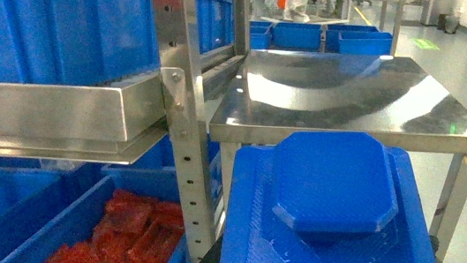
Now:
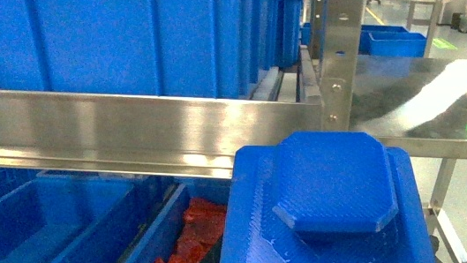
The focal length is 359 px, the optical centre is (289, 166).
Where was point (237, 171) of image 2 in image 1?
on the gripper
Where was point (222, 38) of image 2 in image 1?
[22, 27]
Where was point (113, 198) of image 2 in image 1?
[39, 188]
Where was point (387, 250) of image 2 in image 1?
on the gripper
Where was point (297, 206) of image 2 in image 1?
on the gripper
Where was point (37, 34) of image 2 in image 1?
out of view
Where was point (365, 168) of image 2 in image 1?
on the gripper
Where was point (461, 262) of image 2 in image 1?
hidden
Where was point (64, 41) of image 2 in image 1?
out of view
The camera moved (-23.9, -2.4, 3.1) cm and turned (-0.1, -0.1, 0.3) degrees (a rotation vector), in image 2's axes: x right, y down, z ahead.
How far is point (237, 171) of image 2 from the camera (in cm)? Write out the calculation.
Match in image 1: it moves with the camera, so can't triangulate
Estimated depth ≈ 8.0 cm
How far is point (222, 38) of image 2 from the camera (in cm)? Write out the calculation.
Match in image 1: (22, 27)
Lens distortion: small
With the camera's turn undone = (22, 27) rotated by (0.1, 0.1, -0.3) degrees = (22, 28)
Shift in x = 22 - 222 = -200 px
Pixels from centre = 22 - 289 = -267 px
Depth = (focal length × move right - pixels from centre × move ahead) / shift = (359 × (-23.9) - (-267) × 3.1) / (-200) = (-8580.1 - (-827.7)) / (-200) = -7752.4 / (-200) = 38.8 cm
